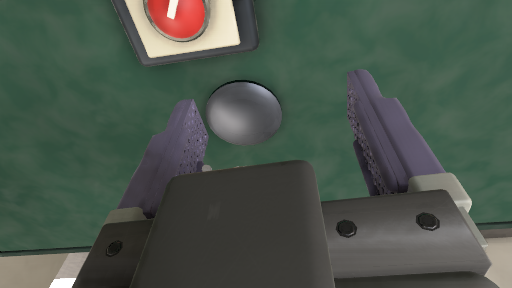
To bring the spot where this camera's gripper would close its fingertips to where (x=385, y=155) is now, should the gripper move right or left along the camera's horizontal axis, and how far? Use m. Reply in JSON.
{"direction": "right", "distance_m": 0.035}

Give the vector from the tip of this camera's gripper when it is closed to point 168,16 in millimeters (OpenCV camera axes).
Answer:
(-80, -83, 73)

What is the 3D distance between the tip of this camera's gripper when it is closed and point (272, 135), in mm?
215

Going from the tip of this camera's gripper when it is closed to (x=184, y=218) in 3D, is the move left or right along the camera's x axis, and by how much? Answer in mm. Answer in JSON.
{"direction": "left", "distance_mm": 21}

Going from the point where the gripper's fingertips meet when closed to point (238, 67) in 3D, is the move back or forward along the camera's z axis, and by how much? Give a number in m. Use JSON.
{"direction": "forward", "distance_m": 0.160}

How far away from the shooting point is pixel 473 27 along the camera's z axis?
0.921 ft

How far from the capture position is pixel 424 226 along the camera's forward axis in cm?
6.2

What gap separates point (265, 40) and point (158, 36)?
0.351 feet

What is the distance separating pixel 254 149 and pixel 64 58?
25.1 cm

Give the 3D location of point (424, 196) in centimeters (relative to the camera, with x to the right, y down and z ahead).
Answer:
(4.1, 1.3, 6.8)

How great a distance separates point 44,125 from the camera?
0.382 meters

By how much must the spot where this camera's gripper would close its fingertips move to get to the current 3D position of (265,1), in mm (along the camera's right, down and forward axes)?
(1, -117, 115)

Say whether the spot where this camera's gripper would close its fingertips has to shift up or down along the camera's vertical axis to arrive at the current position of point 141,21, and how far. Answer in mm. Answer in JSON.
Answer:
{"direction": "up", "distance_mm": 93}

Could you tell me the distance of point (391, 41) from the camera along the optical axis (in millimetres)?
292

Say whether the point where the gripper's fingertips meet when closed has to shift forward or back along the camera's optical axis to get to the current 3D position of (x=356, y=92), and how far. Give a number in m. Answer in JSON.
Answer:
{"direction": "back", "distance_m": 0.031}

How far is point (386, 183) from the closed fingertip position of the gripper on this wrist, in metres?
0.083

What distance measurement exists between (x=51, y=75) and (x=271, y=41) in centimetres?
26.1

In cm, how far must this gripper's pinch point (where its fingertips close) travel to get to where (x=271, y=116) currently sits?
18.8

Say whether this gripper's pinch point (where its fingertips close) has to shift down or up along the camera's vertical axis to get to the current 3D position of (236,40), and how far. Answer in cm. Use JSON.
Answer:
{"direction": "up", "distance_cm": 7.8}

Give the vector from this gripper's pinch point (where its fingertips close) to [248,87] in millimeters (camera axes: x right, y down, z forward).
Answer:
(-17, -44, 166)
